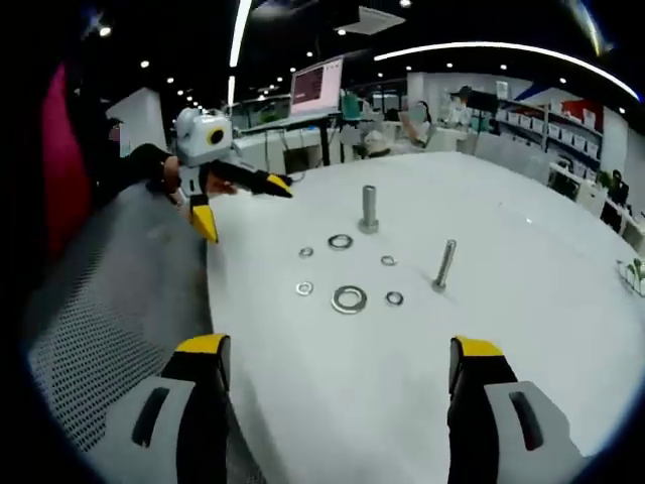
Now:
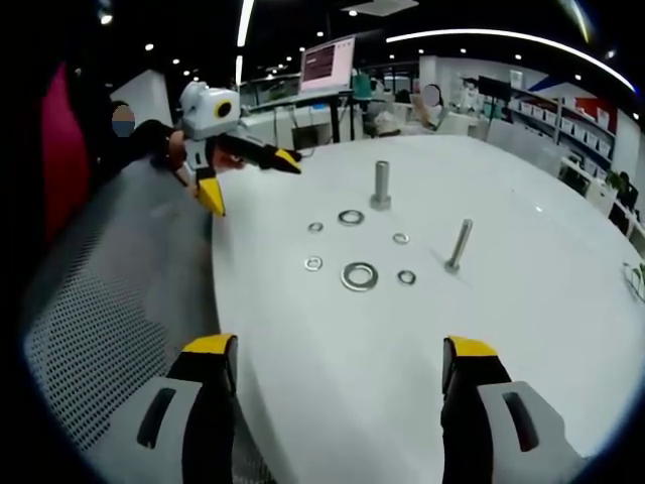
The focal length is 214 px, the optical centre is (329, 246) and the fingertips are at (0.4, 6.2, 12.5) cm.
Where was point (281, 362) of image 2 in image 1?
[277, 384]
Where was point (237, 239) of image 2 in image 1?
[230, 264]
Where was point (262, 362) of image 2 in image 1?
[258, 383]
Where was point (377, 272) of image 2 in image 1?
[366, 295]
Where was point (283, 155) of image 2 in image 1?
[275, 180]
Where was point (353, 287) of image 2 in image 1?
[343, 310]
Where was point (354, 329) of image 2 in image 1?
[344, 350]
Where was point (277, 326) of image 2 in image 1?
[271, 348]
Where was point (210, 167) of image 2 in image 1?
[203, 194]
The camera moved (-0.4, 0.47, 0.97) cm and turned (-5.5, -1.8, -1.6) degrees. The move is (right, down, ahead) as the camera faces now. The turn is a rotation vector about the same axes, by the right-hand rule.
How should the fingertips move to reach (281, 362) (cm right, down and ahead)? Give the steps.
Same point in image 1: (277, 384)
Lens distortion: too large to triangulate
Estimated depth ≈ 14.4 cm
Right of the camera ≈ -3.7 cm
Down from the camera ≈ 8.9 cm
From the fingertips = (right, down, depth) - fingertips = (-3.7, 8.9, 14.4) - (0.4, 6.2, 12.5) = (-4.1, 2.7, 1.9) cm
Between the fingers? no
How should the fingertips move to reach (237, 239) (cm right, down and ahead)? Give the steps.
Same point in image 1: (230, 264)
Lens distortion: small
With the camera's turn undone = (230, 264) rotated by (5.5, 1.8, 1.6) degrees = (238, 241)
Parallax in y = 241 - 239 = 2 px, too small to triangulate
Estimated depth ≈ 26.8 cm
Right of the camera ≈ -12.4 cm
Down from the camera ≈ -0.9 cm
From the fingertips = (right, down, depth) - fingertips = (-12.4, -0.9, 26.8) - (0.4, 6.2, 12.5) = (-12.8, -7.1, 14.3) cm
Between the fingers? no
